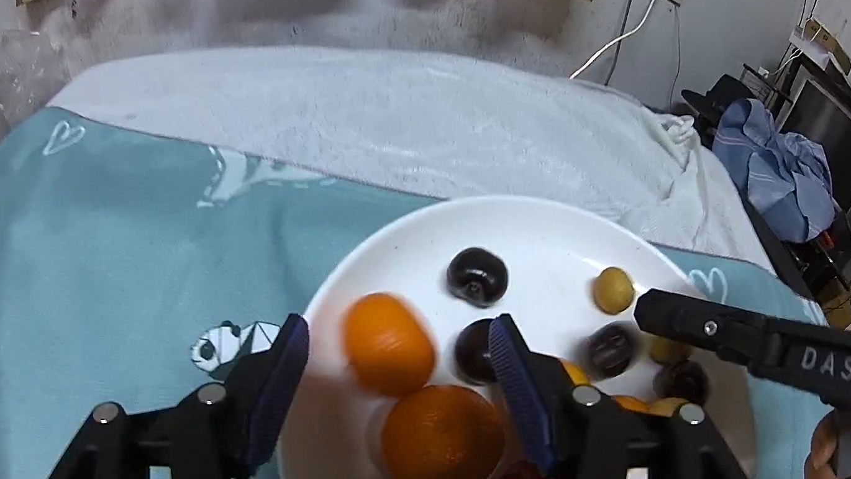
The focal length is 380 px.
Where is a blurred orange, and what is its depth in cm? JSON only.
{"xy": [387, 344], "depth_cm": 14.4}
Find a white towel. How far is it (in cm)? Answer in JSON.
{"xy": [366, 120], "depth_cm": 33.6}
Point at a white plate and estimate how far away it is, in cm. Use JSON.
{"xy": [384, 263], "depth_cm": 19.0}
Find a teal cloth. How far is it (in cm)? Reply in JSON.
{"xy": [86, 263], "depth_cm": 18.0}
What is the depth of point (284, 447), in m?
0.114
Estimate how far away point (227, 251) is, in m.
0.204
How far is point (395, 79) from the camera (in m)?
0.387
